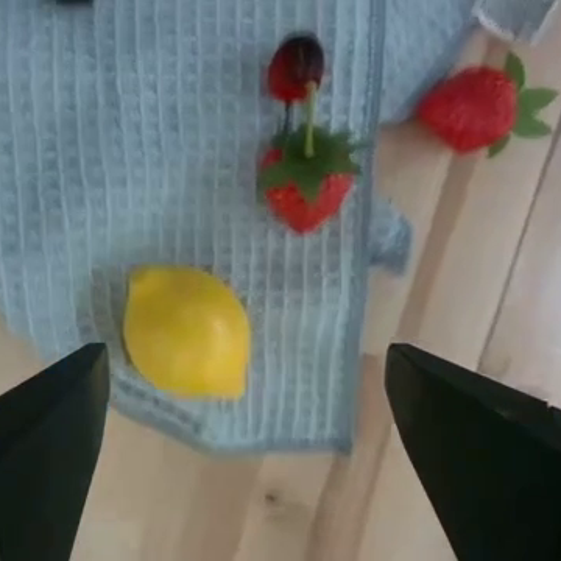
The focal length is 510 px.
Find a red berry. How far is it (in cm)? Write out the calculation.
Position in the image: (468, 109)
Edge pixels: (451, 78), (493, 142)
Size in the image = sqrt((493 - 451)**2 + (142 - 78)**2) = 77 px
Actual size ~ 2.8 cm
Distance from the camera = focal length * actual size / size in the image = 510 * 2.8 / 77 = 18.5 cm
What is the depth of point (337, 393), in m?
0.215
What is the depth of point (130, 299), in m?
0.174
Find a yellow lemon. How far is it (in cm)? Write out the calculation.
Position in the image: (187, 329)
Edge pixels: (184, 396), (190, 269)
Size in the image = sqrt((190 - 184)**2 + (396 - 269)**2) = 127 px
Actual size ~ 4.4 cm
Distance from the camera = focal length * actual size / size in the image = 510 * 4.4 / 127 = 17.7 cm
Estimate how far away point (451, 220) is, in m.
0.216
